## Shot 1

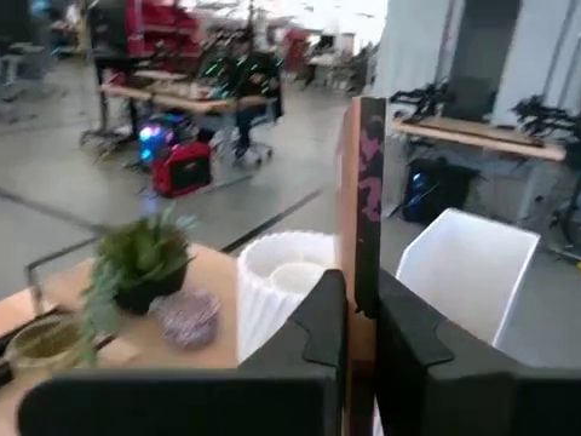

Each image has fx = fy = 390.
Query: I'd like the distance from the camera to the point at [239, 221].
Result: approx. 300 cm
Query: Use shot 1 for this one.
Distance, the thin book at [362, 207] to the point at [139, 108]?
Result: approx. 426 cm
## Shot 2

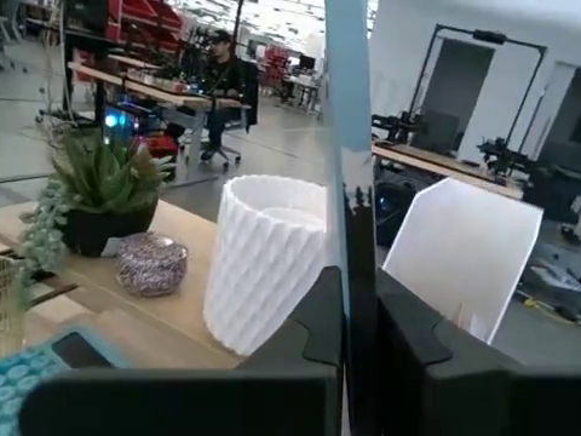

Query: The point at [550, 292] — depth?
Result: approx. 290 cm
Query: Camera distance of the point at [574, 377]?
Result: approx. 3 cm
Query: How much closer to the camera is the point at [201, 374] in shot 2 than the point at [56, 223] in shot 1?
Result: 278 cm
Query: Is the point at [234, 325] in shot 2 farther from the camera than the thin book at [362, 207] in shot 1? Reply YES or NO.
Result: YES
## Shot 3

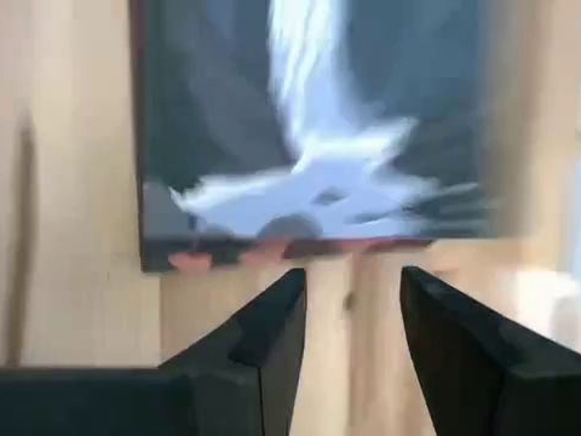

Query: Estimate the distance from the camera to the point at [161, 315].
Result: approx. 17 cm
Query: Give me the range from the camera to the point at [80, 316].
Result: approx. 16 cm
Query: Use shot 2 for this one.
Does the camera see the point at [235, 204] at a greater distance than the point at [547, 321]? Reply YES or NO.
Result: NO
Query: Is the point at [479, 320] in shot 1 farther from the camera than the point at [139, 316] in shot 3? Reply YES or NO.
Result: YES
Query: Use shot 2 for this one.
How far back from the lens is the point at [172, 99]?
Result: approx. 312 cm
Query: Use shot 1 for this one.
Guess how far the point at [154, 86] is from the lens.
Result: approx. 353 cm
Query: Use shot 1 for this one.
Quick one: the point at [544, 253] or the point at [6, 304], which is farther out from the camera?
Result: the point at [544, 253]
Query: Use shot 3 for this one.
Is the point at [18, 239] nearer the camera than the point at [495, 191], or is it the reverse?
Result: the point at [18, 239]
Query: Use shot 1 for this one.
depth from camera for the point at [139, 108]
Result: approx. 394 cm
